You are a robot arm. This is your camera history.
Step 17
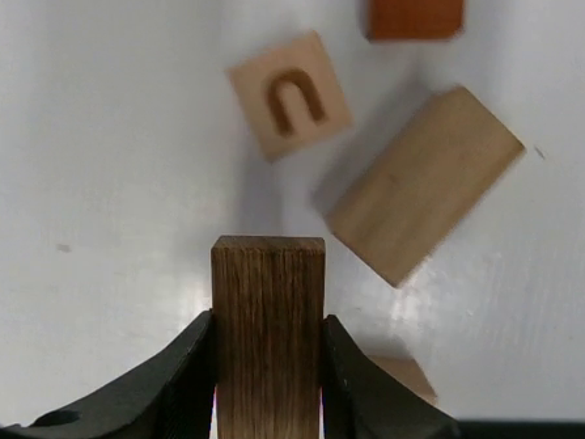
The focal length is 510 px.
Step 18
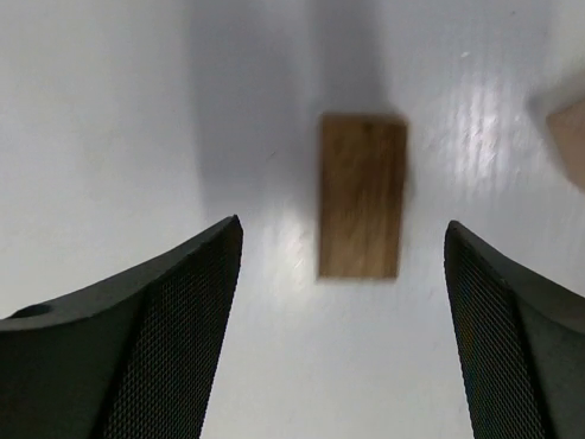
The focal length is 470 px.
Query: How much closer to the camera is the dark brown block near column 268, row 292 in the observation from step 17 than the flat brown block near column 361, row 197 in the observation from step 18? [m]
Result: 0.025 meters.
